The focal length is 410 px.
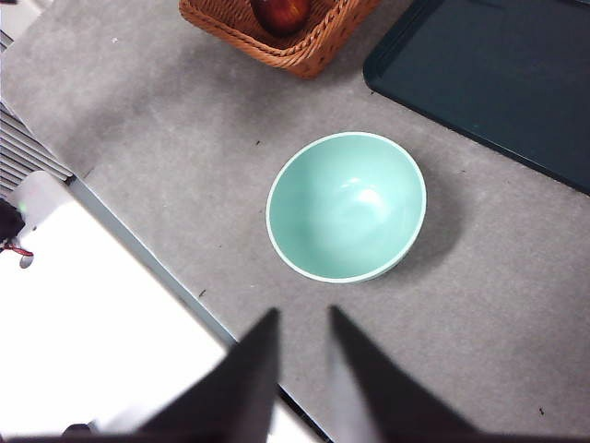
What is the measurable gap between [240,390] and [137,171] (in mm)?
426

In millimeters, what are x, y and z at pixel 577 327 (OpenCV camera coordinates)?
(184, 71, 278)

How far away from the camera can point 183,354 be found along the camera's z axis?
1.186ft

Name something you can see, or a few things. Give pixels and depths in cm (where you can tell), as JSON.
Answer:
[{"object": "basket", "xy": [304, 41], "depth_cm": 36.5}, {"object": "dark red fruit", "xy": [278, 10]}, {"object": "bowl", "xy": [348, 204], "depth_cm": 36.1}]

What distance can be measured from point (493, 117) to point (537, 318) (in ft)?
0.541

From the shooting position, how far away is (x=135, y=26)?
0.559m

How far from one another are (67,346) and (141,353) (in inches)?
3.38

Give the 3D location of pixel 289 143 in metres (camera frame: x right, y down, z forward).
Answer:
(-0.012, -0.076, 0.410)

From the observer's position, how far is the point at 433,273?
0.322m

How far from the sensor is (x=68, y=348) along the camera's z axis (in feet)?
1.316

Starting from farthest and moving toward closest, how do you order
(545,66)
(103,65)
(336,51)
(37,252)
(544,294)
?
(103,65) → (37,252) → (336,51) → (545,66) → (544,294)

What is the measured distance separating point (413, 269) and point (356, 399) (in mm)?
255

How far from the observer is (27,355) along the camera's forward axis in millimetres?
414

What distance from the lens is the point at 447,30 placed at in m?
0.395

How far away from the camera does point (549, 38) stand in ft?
1.174

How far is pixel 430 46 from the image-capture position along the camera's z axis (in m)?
0.395

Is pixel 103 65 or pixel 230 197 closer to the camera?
pixel 230 197

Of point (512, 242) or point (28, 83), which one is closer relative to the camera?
point (512, 242)
